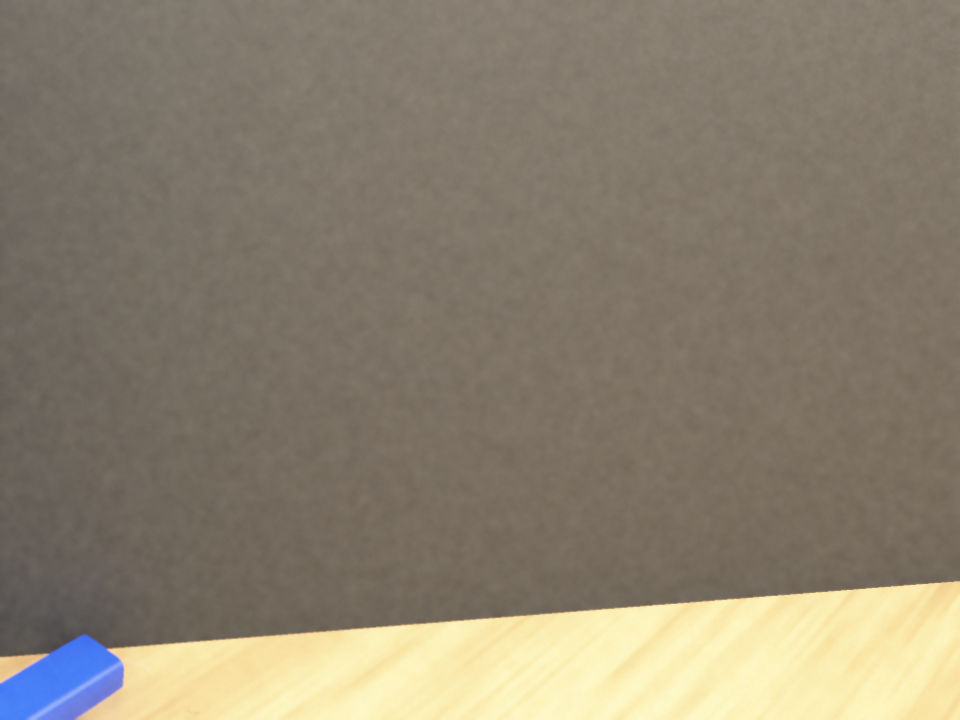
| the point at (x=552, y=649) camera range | 0.29m. |
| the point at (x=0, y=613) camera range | 0.25m. |
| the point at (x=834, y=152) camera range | 0.26m. |
